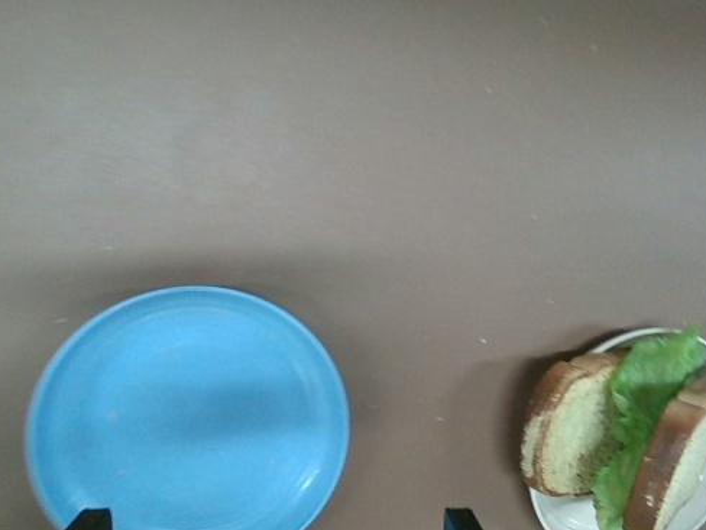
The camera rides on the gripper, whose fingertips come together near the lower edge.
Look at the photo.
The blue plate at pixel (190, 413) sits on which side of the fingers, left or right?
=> left
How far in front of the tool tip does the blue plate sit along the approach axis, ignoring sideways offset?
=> approximately 0.203 m
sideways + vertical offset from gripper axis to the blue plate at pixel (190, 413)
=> left: 0.073 m, then down: 0.025 m
